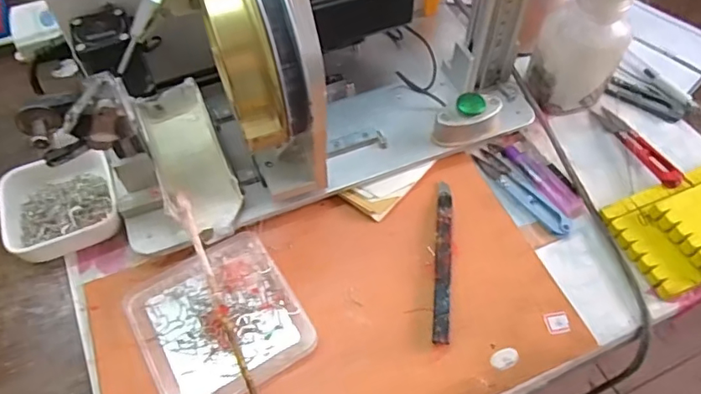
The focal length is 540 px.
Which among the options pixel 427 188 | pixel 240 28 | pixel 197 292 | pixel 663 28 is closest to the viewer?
pixel 240 28

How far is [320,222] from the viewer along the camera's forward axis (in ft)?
1.400

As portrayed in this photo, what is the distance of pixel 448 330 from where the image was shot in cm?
36.8

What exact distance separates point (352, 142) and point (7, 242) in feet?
0.882

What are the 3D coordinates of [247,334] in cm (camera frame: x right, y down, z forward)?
(-7.2, 9.6, 37.6)

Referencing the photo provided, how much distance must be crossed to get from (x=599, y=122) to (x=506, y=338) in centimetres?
23.1

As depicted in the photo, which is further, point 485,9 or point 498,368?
point 485,9

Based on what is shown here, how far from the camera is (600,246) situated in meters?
0.411

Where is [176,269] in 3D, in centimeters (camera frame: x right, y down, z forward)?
(-13.1, 5.4, 40.2)

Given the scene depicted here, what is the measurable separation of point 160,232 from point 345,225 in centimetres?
14.1

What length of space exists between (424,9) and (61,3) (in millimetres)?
321

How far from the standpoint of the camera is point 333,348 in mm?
368

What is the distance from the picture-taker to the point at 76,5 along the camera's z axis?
1.334 feet

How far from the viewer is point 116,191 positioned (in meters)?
0.413

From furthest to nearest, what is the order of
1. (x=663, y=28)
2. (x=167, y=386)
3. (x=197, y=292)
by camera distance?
(x=663, y=28)
(x=197, y=292)
(x=167, y=386)

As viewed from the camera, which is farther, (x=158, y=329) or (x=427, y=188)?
(x=427, y=188)

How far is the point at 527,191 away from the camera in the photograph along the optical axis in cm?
44.0

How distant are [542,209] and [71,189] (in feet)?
1.243

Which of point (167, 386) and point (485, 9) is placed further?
point (485, 9)

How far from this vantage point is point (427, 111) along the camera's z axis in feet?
1.542

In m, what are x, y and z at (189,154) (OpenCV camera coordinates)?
(-0.130, -0.034, 0.433)

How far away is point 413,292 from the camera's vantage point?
39.5 centimetres

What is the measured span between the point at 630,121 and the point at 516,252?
0.182 m
